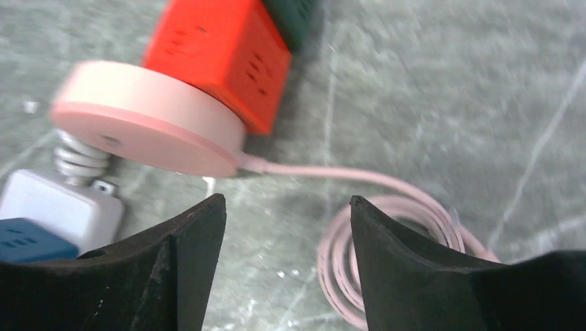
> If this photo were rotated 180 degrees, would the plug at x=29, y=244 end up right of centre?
Yes
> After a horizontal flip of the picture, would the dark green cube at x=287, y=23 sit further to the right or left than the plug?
Left
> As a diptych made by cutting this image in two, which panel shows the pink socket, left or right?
Left
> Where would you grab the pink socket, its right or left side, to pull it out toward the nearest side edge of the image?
Left
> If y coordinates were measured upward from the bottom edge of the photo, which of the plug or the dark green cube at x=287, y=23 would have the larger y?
The dark green cube
